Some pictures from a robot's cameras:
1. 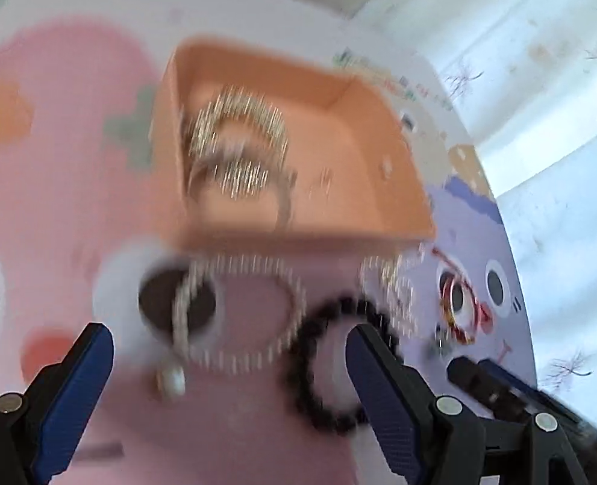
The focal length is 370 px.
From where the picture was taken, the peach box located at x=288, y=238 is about 18.9 cm away.
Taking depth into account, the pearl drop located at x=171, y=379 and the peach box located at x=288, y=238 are 9.1 cm apart.
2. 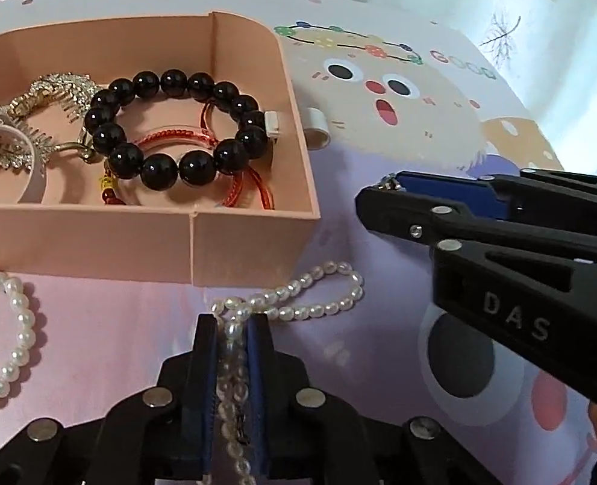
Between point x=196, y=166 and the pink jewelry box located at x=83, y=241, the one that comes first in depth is the pink jewelry box located at x=83, y=241.
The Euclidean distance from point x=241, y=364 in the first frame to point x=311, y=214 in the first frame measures 11.0 cm.
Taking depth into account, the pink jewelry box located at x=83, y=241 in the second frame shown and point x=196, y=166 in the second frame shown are 5.3 cm apart.
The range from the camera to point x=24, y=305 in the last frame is 10.9 cm.
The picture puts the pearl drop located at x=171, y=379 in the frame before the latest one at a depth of 16.2 cm.
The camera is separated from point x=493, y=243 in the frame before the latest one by 40.9 cm.
